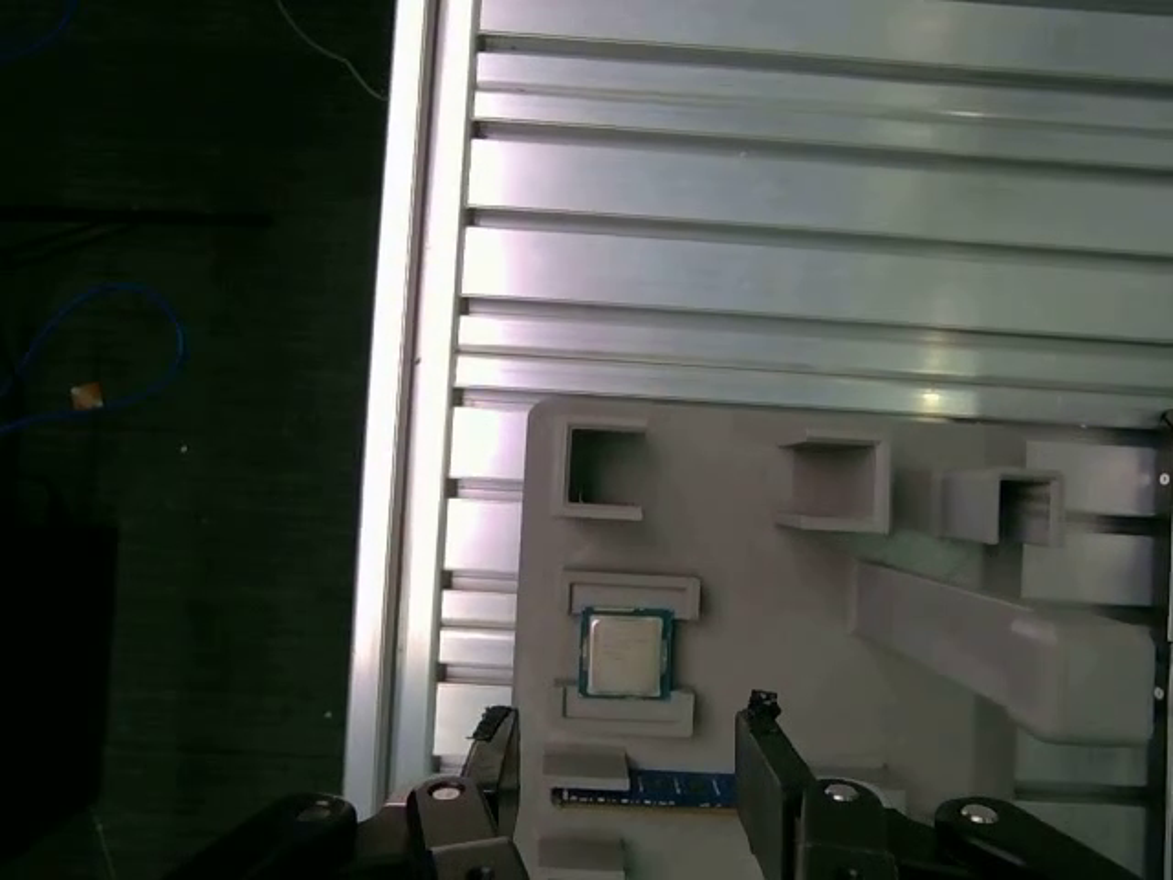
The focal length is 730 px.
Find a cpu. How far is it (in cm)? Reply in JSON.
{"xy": [624, 655], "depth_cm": 29.6}
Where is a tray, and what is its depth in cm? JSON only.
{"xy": [768, 607], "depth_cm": 31.1}
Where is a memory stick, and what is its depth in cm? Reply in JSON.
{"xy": [644, 792], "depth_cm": 29.0}
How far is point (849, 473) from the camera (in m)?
0.298
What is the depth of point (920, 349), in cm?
32.3
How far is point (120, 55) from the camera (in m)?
1.188
